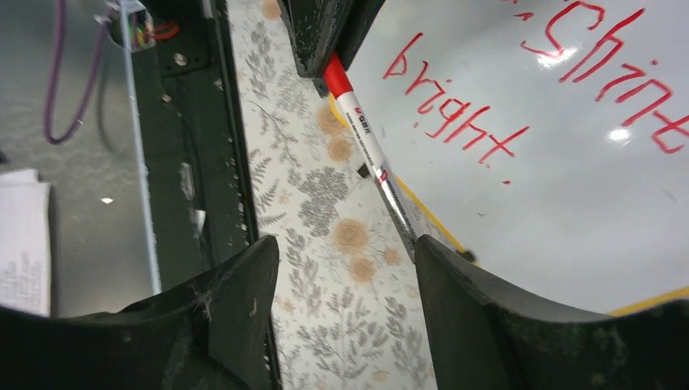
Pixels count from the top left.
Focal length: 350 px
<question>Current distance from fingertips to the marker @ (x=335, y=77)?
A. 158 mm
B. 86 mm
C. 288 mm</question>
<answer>B</answer>
